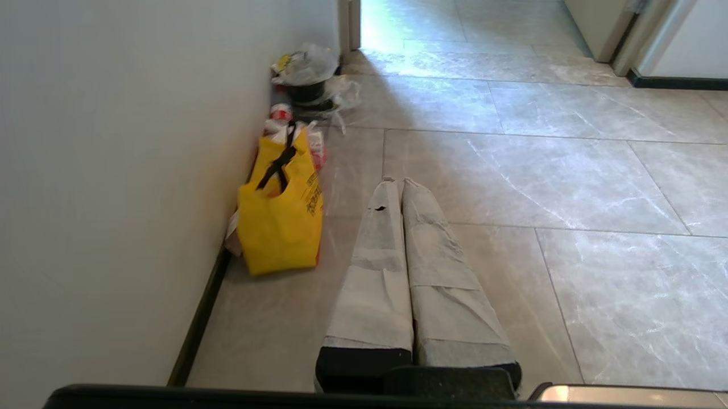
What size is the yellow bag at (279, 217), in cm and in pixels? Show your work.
Physical span ≈ 29.7 cm
Endpoints: (269, 139), (287, 268)
Span in the image = √((287 - 269)² + (268 - 139)²) = 130 px
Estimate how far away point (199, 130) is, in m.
0.744
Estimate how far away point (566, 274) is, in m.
0.885
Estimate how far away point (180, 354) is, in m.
0.710
